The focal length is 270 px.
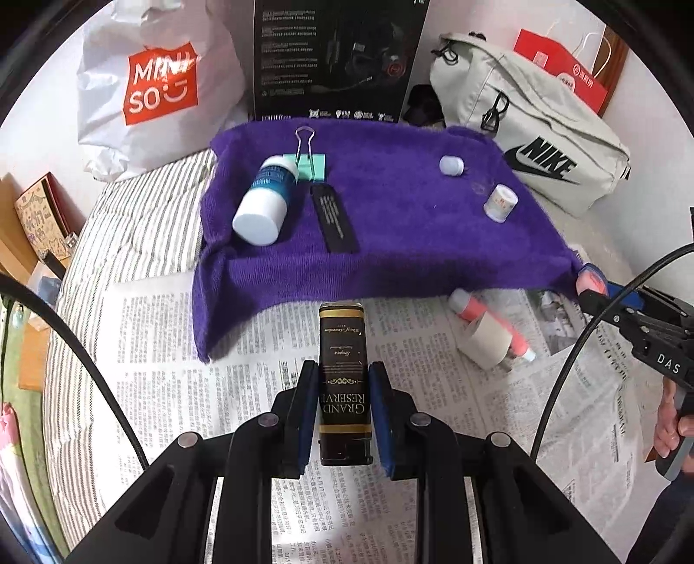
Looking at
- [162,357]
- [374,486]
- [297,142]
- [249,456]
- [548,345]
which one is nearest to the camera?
[249,456]

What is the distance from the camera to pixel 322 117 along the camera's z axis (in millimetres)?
303

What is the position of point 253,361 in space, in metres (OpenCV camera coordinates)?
(-0.055, 0.037, 0.156)

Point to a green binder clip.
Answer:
(309, 160)

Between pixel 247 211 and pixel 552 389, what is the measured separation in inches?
10.84

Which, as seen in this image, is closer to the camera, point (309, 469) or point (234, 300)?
point (309, 469)

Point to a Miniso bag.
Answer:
(152, 86)

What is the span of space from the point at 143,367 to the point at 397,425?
167mm

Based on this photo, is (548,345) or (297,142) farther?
(297,142)

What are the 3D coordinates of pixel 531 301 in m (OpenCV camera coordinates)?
(0.178, 0.000, 0.205)

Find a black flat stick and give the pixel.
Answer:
(333, 220)

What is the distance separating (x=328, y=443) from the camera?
0.339 feet

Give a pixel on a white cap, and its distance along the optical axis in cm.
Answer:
[451, 165], 26.1 cm

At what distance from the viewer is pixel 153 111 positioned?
166mm

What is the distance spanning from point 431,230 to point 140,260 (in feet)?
0.85

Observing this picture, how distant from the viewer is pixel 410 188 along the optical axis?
0.818 ft

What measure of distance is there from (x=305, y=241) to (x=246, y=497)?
178 millimetres

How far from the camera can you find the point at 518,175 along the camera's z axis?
0.30 metres

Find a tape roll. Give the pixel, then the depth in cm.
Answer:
[500, 202], 22.8 cm

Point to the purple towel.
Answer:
(390,225)

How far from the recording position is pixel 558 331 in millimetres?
193

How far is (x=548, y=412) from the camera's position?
0.496 ft

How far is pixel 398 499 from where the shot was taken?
121 millimetres
